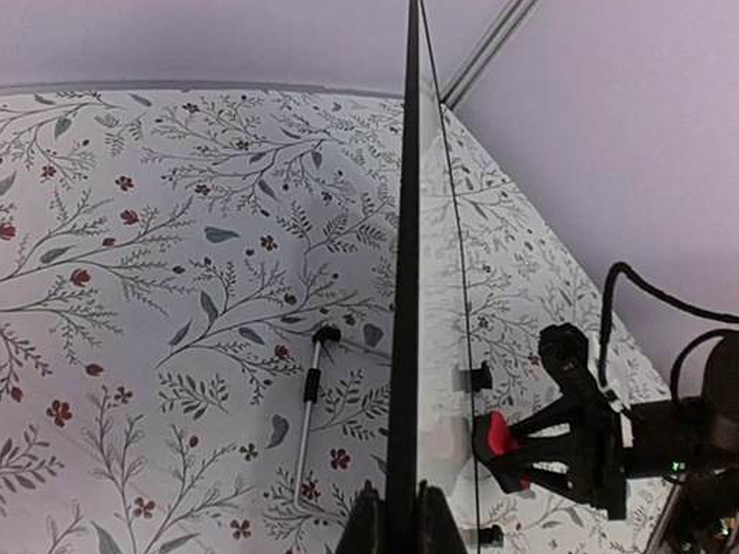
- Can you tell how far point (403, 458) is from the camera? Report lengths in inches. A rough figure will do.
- 4 inches.
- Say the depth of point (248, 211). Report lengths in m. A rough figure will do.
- 0.45 meters.
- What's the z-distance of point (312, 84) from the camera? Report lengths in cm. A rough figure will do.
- 67 centimeters.
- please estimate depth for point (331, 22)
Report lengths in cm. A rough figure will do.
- 59 centimeters.
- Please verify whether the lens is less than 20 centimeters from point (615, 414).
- No.
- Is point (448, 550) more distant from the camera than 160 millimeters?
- No.
